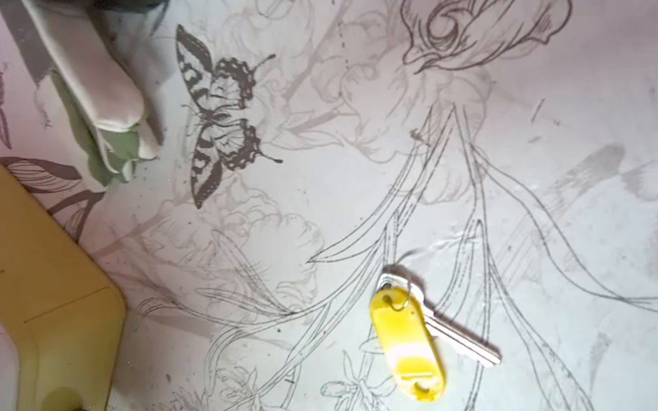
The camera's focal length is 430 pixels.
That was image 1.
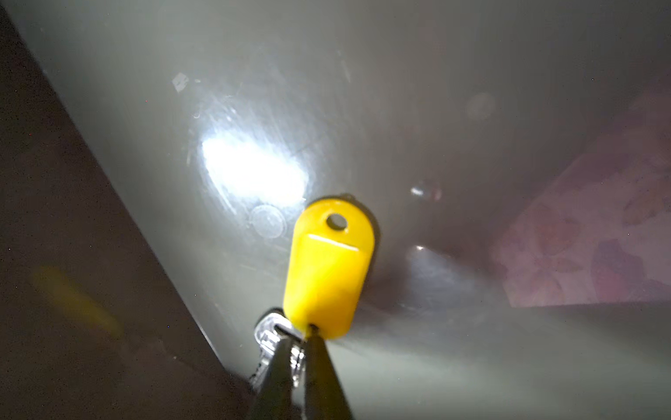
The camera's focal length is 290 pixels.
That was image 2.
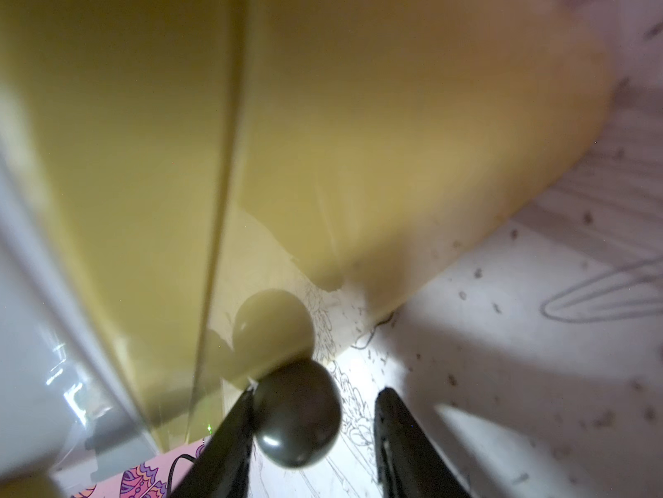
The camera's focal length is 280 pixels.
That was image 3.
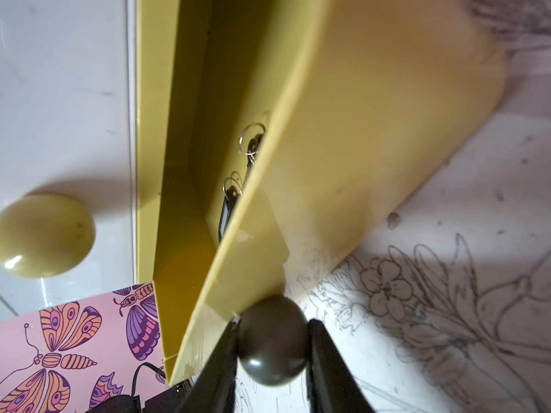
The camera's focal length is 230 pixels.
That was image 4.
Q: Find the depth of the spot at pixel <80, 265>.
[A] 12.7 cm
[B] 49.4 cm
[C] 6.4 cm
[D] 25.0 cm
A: [A]
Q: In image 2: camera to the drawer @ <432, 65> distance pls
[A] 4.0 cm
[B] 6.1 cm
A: [B]
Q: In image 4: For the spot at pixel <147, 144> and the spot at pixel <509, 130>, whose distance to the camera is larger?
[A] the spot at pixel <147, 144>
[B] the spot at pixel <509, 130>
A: [A]
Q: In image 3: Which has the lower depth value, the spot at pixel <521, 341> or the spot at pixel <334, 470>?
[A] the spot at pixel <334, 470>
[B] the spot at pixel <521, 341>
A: [B]
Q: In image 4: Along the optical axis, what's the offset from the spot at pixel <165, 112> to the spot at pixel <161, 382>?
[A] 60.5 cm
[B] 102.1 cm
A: [A]
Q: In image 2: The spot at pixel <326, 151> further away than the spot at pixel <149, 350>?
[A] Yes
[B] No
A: [B]
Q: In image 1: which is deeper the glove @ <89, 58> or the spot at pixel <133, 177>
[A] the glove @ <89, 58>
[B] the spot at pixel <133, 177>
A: [B]
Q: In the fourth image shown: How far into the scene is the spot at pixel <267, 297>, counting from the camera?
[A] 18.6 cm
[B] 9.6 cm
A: [B]
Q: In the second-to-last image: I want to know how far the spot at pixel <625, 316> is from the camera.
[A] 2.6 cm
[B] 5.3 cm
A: [B]
